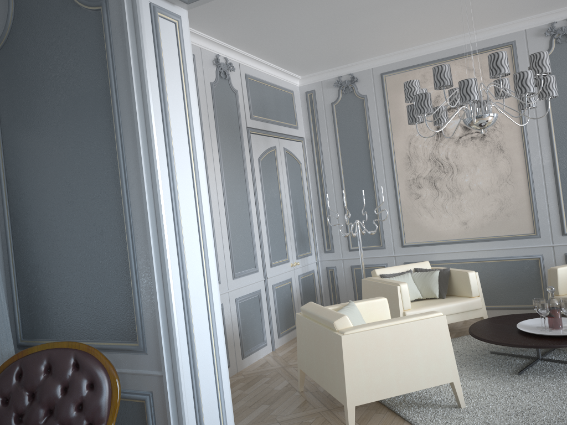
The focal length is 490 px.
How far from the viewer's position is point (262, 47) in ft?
14.5

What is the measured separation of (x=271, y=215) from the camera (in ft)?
15.6

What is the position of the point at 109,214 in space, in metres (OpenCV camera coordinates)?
(-0.72, 0.05, 2.02)

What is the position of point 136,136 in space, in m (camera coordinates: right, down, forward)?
(-0.58, -0.26, 1.93)

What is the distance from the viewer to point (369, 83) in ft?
17.2

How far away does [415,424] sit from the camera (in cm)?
267

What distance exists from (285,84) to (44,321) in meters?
3.77

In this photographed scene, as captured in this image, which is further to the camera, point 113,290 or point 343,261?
point 343,261

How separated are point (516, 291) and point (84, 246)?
4.02m

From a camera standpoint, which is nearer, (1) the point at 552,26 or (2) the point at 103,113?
(2) the point at 103,113

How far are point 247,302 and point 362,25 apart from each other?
8.40 ft

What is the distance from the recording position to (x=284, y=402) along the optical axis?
323cm

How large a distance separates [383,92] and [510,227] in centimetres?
185

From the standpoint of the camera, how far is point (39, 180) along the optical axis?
2224mm

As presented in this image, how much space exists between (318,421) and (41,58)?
7.90 feet

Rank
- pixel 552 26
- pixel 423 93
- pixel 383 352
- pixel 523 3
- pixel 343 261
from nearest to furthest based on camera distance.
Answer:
pixel 383 352 < pixel 423 93 < pixel 523 3 < pixel 552 26 < pixel 343 261

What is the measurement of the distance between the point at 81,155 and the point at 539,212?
4045 millimetres

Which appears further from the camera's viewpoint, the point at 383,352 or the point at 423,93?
the point at 423,93

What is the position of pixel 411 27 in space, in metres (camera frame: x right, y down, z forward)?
(1.13, -1.57, 4.35)

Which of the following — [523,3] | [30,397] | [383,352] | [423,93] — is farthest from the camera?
[523,3]

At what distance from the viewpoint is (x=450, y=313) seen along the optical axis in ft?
13.4

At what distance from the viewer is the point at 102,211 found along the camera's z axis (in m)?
2.04

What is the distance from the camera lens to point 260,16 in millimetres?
3733
